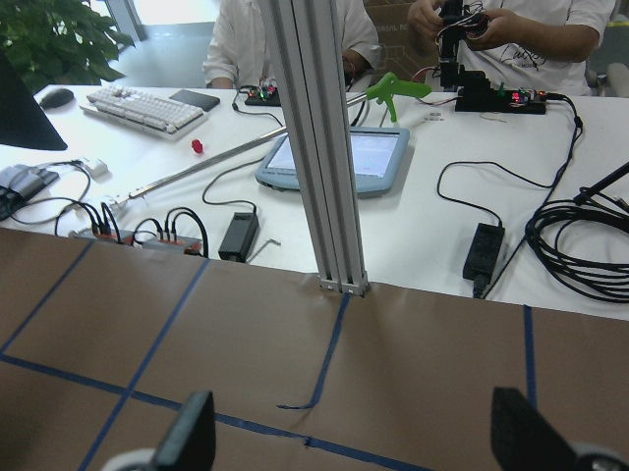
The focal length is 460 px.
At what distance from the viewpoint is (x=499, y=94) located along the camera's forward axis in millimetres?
1066

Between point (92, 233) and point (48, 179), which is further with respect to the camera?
point (48, 179)

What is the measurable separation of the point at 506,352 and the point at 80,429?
54.0cm

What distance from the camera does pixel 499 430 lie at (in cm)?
13.9

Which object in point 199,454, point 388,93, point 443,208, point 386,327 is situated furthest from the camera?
point 388,93

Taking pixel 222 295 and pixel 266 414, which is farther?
pixel 222 295

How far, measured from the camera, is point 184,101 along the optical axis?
129.6 cm

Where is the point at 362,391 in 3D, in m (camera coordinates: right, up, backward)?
(0.055, -0.188, -0.552)

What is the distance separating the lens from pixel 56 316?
71.1 cm

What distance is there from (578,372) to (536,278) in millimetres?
217

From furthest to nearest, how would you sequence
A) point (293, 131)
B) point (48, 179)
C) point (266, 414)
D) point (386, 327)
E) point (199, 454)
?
point (48, 179), point (386, 327), point (266, 414), point (293, 131), point (199, 454)

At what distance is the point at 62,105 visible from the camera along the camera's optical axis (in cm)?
143.3

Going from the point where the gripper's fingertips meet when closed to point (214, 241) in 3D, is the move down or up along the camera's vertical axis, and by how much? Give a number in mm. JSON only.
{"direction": "up", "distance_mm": 45}

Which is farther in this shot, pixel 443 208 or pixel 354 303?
pixel 443 208

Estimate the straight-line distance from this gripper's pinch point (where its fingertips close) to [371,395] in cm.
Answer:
41.3

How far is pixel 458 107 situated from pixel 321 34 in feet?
2.528

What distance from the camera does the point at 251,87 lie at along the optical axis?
4.174ft

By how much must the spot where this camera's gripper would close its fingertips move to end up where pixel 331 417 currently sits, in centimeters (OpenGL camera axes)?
(0.6, -15.6, -37.5)

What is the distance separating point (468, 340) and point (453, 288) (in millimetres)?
159

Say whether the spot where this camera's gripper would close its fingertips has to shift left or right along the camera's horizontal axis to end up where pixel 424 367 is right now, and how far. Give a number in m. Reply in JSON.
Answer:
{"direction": "right", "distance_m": 0.120}

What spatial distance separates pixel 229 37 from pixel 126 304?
3.807 feet

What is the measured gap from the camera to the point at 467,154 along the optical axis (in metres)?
0.964

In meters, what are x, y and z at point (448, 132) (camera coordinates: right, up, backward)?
(0.297, 0.231, -1.028)

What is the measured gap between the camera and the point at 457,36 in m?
1.052

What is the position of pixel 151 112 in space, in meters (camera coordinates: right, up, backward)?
(-0.448, 0.336, -1.243)

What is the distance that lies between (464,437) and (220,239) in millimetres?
560

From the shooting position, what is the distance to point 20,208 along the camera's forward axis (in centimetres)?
105.4
